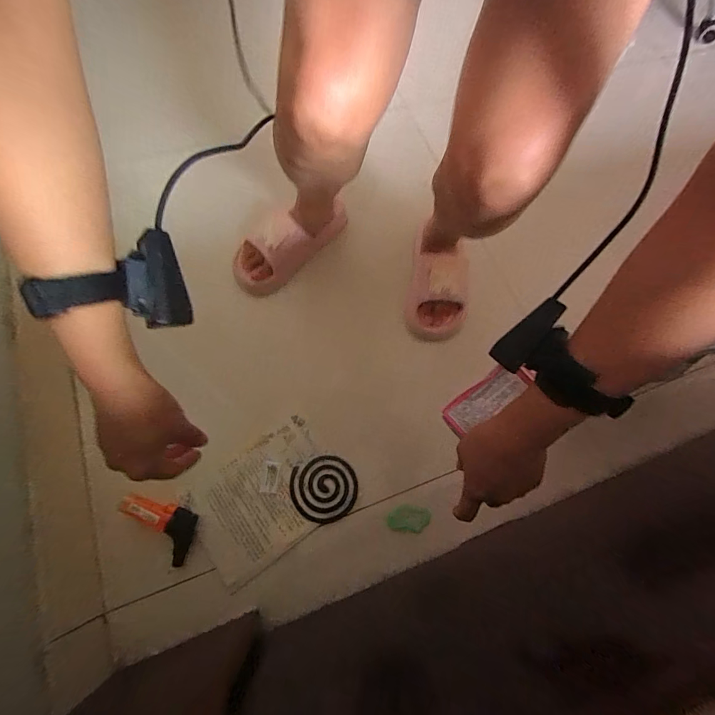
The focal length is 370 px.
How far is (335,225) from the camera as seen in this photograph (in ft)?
2.362

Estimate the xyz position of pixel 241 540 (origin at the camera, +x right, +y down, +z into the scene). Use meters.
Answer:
(-0.165, 0.261, 0.526)

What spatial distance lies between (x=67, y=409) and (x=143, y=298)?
0.451 meters

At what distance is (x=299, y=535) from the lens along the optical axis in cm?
53.3

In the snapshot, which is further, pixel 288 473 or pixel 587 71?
pixel 288 473

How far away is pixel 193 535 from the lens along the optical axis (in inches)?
20.20

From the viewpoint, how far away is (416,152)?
2.910 ft

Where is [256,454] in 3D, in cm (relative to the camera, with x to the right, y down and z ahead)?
(-15.8, 15.1, 57.6)

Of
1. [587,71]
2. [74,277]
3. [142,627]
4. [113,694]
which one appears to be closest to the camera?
[74,277]

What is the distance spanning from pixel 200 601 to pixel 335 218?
0.657 meters

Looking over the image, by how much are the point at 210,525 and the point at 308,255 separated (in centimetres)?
47.8

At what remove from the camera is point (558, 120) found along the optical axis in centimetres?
25.8

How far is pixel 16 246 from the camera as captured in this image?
0.211 metres

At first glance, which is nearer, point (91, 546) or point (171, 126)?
point (91, 546)

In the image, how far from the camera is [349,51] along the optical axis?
262 millimetres

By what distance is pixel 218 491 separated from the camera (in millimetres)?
548

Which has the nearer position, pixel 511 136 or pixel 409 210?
pixel 511 136

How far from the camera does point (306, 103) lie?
0.900ft

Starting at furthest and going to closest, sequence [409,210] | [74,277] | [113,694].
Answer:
[409,210]
[113,694]
[74,277]

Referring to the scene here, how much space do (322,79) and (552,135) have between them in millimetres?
169

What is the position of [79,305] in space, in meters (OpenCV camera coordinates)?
(-0.174, -0.032, 0.230)

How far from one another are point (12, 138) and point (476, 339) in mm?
717

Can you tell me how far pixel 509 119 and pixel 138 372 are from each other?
0.322 m
